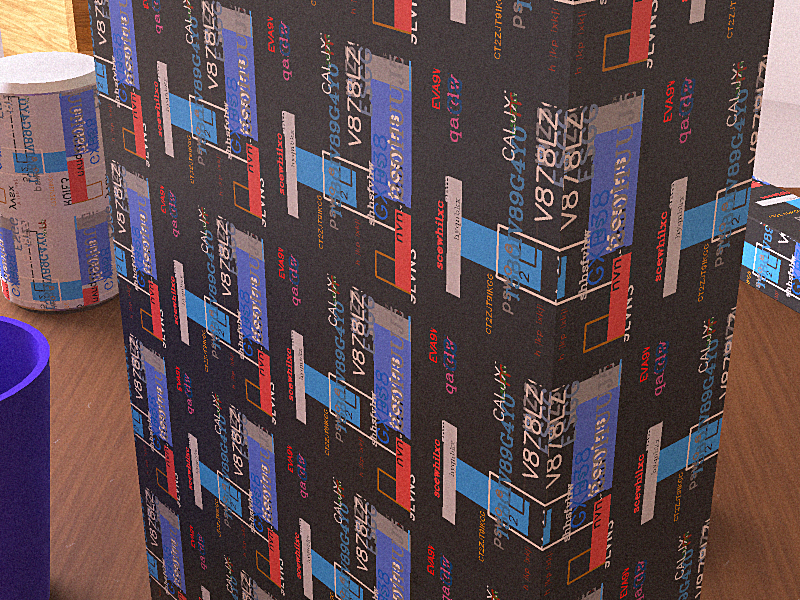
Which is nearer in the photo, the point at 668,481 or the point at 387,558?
the point at 668,481

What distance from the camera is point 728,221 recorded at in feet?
0.888

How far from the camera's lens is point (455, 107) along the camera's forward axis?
249mm

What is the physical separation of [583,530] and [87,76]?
425 millimetres

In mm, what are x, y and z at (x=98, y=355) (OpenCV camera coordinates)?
(-146, 27, 619)

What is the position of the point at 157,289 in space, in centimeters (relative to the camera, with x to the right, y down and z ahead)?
(-7.1, -0.3, 37.3)

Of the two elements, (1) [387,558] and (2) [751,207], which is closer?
(1) [387,558]

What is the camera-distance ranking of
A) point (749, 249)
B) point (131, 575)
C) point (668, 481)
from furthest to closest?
point (749, 249), point (131, 575), point (668, 481)

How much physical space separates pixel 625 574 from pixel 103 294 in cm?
42.8

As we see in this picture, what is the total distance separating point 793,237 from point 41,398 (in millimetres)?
403

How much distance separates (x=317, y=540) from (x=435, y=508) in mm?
59

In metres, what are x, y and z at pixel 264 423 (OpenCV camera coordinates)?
(-0.037, 0.033, 0.345)

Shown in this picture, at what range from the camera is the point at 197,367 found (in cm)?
36.7

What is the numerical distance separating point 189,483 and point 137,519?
0.113 m

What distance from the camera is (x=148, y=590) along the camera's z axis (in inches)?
18.04

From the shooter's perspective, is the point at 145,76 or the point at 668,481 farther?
the point at 145,76

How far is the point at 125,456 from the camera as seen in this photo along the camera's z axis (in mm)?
538

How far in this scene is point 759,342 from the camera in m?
0.630

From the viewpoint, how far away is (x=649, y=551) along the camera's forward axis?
295mm

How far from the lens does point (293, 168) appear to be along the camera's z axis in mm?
299

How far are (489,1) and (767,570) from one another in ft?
0.998

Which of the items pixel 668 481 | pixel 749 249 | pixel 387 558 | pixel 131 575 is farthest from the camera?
pixel 749 249

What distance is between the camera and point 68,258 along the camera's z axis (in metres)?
0.643
